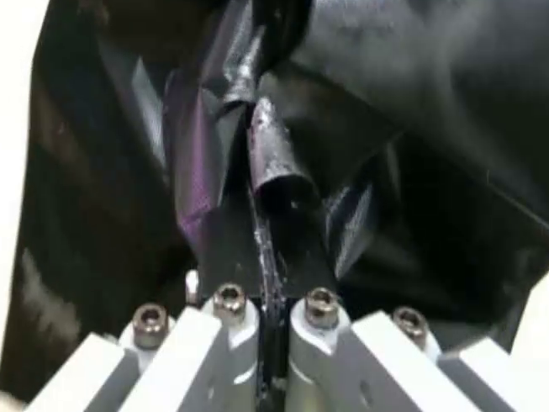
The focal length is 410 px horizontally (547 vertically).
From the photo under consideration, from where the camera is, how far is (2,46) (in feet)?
1.030

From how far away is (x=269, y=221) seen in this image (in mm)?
121

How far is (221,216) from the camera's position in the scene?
121 mm

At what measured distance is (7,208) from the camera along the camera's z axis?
0.337m

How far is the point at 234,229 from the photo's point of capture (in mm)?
118
